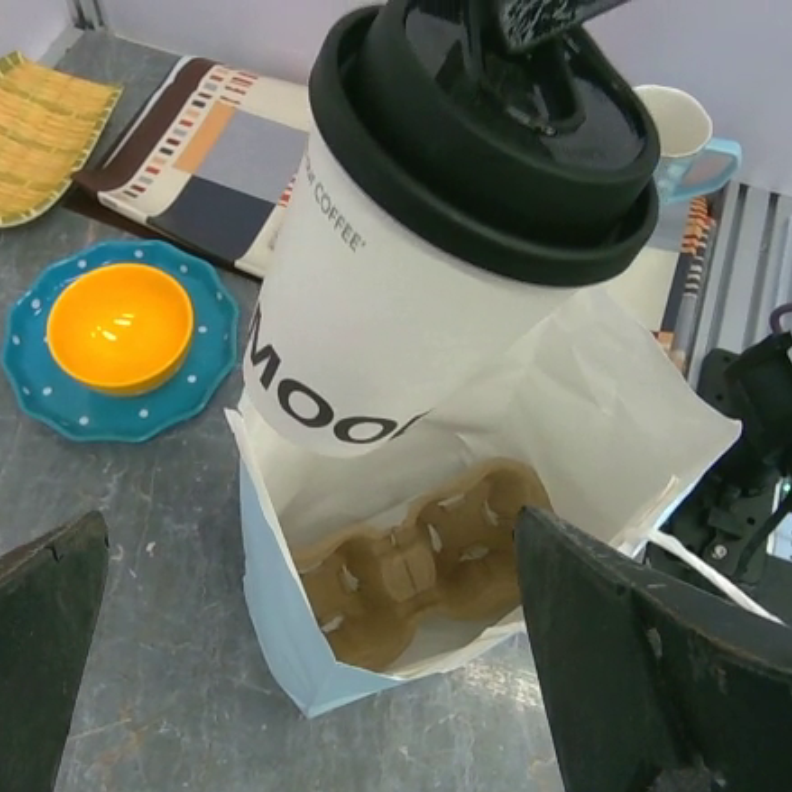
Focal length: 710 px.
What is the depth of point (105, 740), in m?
0.482
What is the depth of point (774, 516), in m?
0.539
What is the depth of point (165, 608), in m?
0.520
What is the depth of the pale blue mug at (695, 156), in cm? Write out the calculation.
Real span ~ 9.0 cm
Endpoints: (682, 91), (704, 194)
Span in pixels = sqrt((704 - 682)**2 + (194 - 91)**2) = 105 px
Distance from the camera = focal length * real span / span in pixels = 710 * 9.0 / 105 = 60.9 cm
